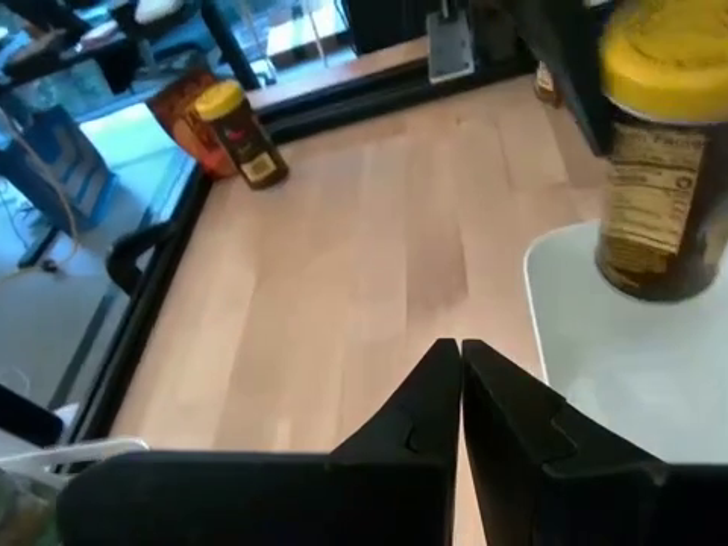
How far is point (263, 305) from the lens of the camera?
1.397 feet

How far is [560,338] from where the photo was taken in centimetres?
28.8

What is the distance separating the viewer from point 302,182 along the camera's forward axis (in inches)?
21.02

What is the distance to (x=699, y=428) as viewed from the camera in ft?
0.78

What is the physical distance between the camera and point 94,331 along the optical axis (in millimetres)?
2026

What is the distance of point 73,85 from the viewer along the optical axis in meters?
2.94

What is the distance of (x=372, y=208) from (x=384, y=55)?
0.30 metres

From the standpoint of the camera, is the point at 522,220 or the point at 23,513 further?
the point at 522,220

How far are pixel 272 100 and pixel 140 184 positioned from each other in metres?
2.40

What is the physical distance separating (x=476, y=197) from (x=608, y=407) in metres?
0.21

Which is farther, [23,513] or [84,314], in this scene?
[84,314]

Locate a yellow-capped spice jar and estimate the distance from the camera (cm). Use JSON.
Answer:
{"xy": [683, 144], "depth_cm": 13.4}

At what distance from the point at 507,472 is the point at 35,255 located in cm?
304.4

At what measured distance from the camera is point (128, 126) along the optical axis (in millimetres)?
3179

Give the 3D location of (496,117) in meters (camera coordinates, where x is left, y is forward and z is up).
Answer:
(-0.135, 0.489, 0.157)

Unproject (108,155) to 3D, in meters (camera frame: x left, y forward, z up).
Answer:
(1.569, 3.138, 0.725)

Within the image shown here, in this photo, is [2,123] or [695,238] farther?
[2,123]

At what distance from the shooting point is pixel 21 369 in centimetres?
202.4
